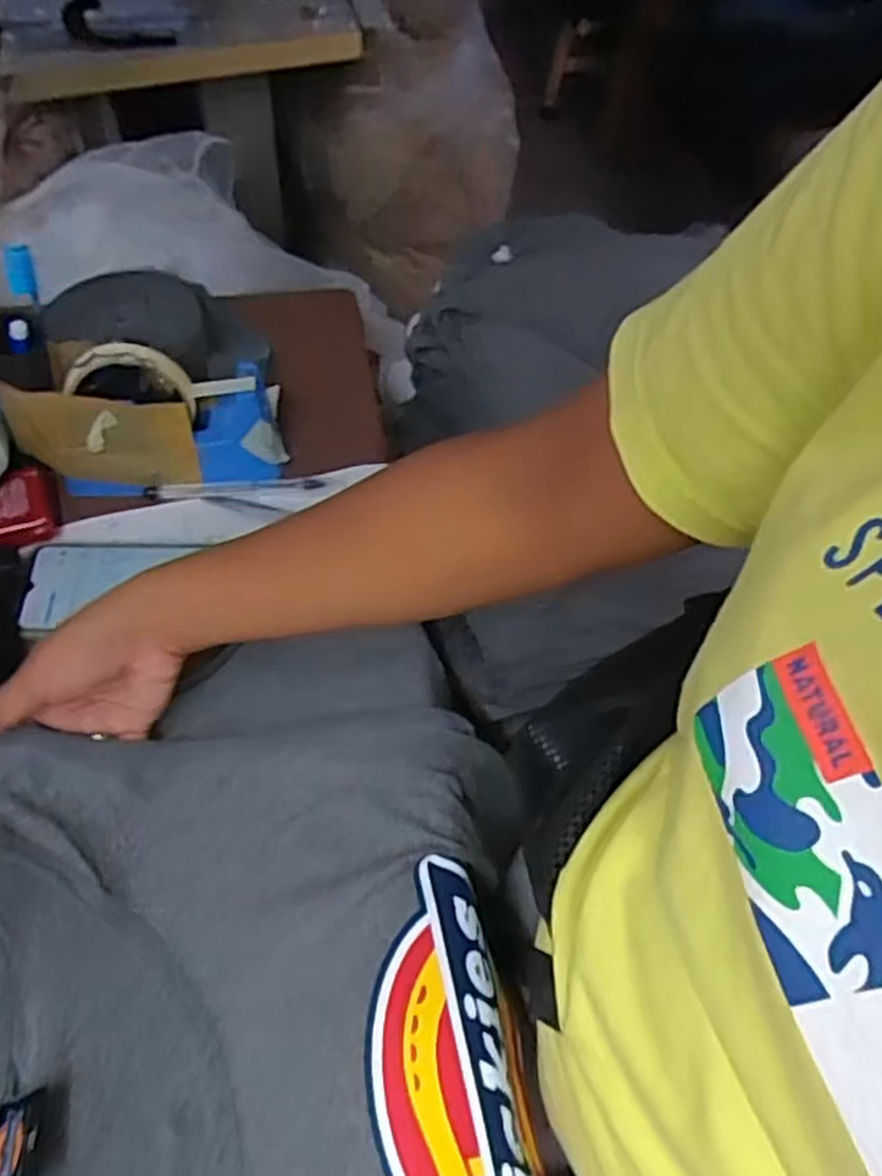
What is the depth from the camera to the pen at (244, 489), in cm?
58.4
